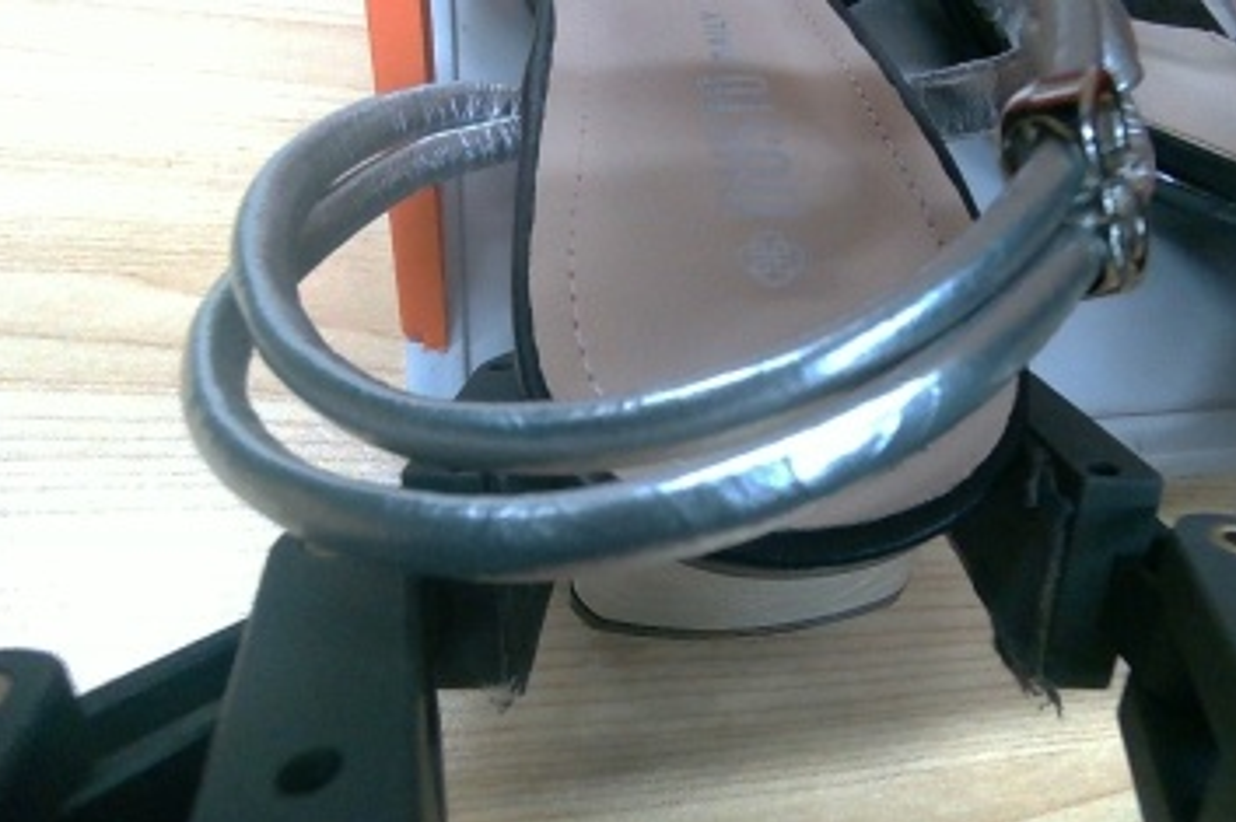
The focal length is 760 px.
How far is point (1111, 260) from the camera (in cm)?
7.4
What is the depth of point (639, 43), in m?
0.104
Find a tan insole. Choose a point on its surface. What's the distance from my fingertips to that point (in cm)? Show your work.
Where the fingertips would meet: pixel (767, 433), depth: about 11.2 cm
Tan insole: pixel (747, 201), depth: about 9.1 cm
Ahead = object depth - fingertip depth = 9.1 - 11.2 = -2.1 cm
Right of the fingertips: about -0.4 cm
Down from the fingertips: about -2.8 cm
Total distance = sqrt(ahead^2 + right^2 + down^2) = sqrt((-2.1)^2 + (-0.4)^2 + (-2.8)^2) = 3.5 cm
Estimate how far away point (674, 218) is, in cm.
8.8
